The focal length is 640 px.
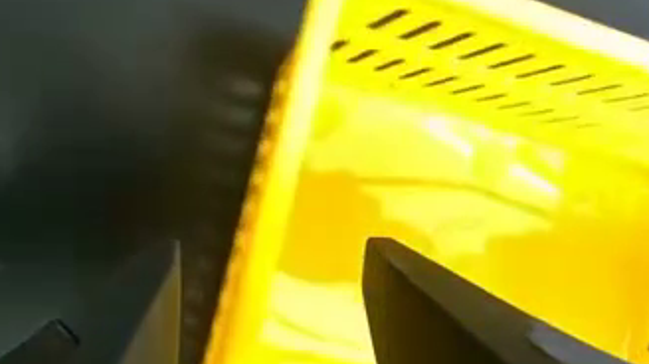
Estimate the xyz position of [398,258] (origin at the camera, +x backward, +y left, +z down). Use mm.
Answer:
(-101, -11, 11)

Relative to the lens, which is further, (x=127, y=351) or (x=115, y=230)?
(x=115, y=230)

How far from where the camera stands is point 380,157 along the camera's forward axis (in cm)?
16.2

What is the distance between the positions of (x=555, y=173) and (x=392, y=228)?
0.05 metres

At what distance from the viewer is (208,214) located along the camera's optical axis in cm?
15.6

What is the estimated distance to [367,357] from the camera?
16.8 cm

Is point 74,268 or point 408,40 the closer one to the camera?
point 408,40

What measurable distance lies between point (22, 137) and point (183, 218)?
0.138ft

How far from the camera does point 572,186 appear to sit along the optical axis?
18.1 cm

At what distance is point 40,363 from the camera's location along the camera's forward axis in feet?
0.20

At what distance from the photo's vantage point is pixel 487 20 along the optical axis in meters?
0.11

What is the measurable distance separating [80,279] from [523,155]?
116mm

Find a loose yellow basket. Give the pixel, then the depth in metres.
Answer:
(491,226), 0.175 metres

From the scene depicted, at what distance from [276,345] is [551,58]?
0.293 ft

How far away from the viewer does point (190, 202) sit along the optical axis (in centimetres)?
15.4

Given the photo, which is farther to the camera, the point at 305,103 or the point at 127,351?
the point at 305,103

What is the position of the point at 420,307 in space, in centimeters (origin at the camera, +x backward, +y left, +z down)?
(-8.9, -1.2, 1.7)

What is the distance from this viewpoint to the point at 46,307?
14.6cm
